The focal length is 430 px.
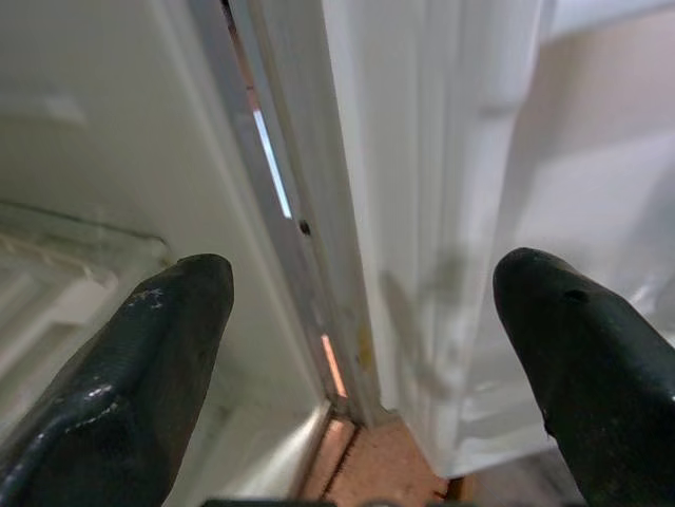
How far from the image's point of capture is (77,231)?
310 millimetres

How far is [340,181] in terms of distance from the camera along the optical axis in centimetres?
21.7

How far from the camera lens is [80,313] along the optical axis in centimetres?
25.2

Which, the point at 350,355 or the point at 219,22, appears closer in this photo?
the point at 219,22

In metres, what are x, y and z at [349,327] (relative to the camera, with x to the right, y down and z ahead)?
(0.007, 0.055, 0.314)

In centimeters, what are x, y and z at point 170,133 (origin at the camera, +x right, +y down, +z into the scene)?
(-8.8, -6.2, 22.4)

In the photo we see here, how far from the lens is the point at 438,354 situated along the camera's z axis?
0.730ft

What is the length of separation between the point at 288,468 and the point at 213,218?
0.276 meters

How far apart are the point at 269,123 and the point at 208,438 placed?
349 mm

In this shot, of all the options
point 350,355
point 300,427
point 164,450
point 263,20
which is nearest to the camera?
point 164,450

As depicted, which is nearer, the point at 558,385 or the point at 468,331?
the point at 558,385

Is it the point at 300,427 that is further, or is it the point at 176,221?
the point at 300,427

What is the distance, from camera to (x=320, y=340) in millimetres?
349

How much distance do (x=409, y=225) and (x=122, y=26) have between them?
0.152 metres

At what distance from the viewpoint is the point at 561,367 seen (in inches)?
2.93

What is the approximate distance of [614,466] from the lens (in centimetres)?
6.3

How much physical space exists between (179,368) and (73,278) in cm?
23.8

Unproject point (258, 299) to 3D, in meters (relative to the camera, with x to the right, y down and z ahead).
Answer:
(-0.059, 0.034, 0.314)

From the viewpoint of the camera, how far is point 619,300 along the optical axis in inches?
2.73

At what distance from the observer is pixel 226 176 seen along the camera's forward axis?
0.765ft

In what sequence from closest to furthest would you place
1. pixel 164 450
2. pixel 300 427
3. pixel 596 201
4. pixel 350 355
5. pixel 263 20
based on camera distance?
pixel 164 450 → pixel 263 20 → pixel 596 201 → pixel 350 355 → pixel 300 427

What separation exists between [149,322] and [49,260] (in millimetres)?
260

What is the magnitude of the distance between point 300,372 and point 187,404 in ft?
1.049
